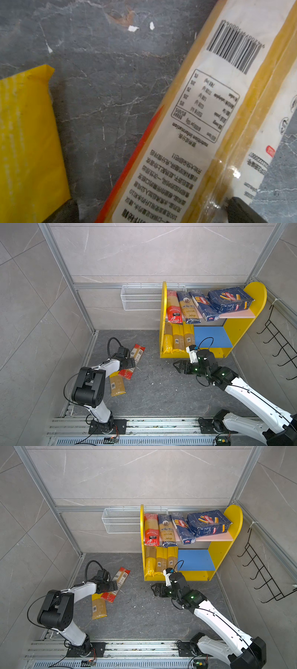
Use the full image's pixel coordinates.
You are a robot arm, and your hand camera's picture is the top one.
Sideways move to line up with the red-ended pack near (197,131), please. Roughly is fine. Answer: 1 in to the right
